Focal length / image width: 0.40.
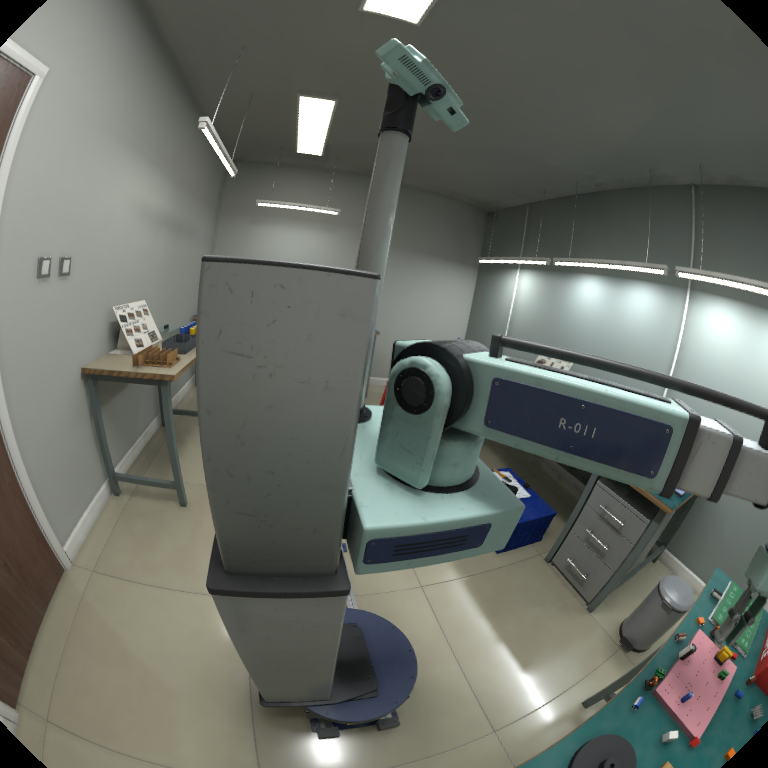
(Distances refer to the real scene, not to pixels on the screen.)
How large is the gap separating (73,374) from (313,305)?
1.61 metres

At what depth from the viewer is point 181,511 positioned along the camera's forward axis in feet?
4.46

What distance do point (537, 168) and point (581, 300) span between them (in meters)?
1.28

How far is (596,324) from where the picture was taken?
2194 mm

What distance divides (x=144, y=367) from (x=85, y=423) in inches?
19.81

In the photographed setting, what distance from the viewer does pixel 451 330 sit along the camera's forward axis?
4.22 m

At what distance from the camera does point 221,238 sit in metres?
3.02

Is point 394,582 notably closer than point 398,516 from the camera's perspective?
No

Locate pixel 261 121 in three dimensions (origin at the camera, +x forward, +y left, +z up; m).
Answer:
(1.845, 1.071, 2.294)

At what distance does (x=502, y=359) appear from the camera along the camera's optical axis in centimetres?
36.1

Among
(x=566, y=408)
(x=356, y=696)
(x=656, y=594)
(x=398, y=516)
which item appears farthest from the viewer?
(x=656, y=594)

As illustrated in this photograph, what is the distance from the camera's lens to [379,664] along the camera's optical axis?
0.67 metres

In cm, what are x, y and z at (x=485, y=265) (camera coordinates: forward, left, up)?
(384.9, -139.0, 162.3)

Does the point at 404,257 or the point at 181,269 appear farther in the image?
the point at 404,257

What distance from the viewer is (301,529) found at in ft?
1.00

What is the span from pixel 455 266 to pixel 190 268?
3262mm

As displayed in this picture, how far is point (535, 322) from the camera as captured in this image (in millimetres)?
2952

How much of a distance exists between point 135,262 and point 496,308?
373.5 centimetres

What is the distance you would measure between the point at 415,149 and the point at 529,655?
3.68 metres

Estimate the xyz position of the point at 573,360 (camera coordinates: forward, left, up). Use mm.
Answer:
(306, -217, 27)

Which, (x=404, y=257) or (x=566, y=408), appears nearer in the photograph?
(x=566, y=408)

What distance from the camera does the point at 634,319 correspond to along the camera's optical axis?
1.81 m

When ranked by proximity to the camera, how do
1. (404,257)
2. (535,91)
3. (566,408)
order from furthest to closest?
1. (404,257)
2. (535,91)
3. (566,408)
